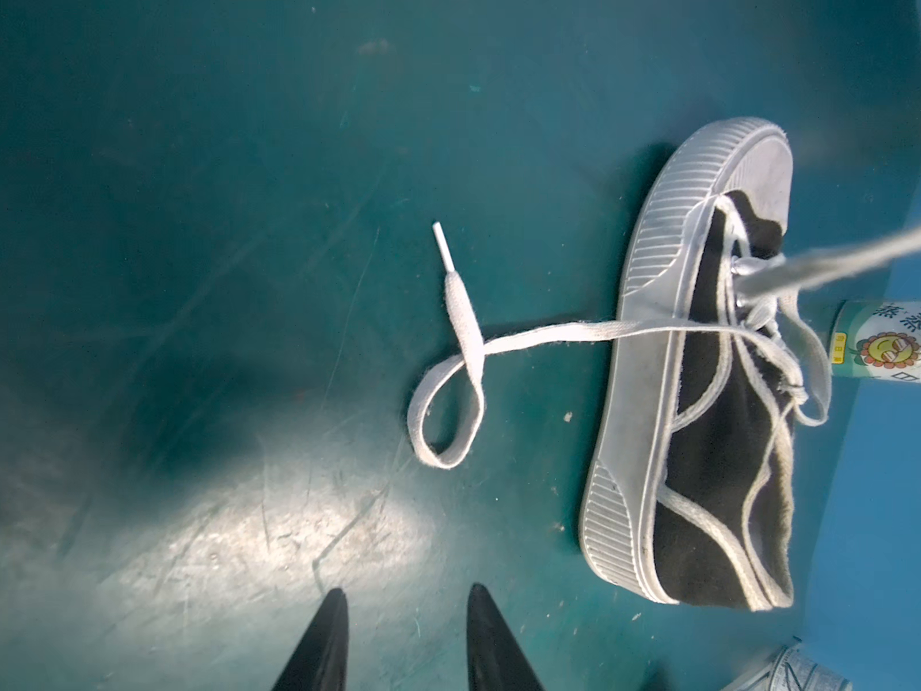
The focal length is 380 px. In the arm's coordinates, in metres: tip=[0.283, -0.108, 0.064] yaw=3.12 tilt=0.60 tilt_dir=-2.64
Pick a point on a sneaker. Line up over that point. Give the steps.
Sneaker: at (687, 507)
Spot straight below the gripper: (325, 502)
Gap right in the image: about 0.153 m
Gap up in the image: about -0.021 m
Image right, in the arm's axes = (cos(yaw), sin(yaw)) = (cos(3.12), sin(3.12)) = (-1.000, 0.022)
Image up, in the arm's axes = (-sin(yaw), cos(yaw)) = (-0.022, -1.000)
Move = gap right * image right + gap up * image up = 0.153 * (-1.000, 0.022) + (-0.021) * (-0.022, -1.000) = (-0.153, 0.024) m
Goal = tip + move = (0.283, -0.108) + (-0.153, 0.024) = (0.130, -0.084) m
Length of the move = sqrt((-0.153)^2 + 0.024^2) = 0.155 m
Lined up before moving (within 0.02 m)? 0.155 >= 0.02, so no
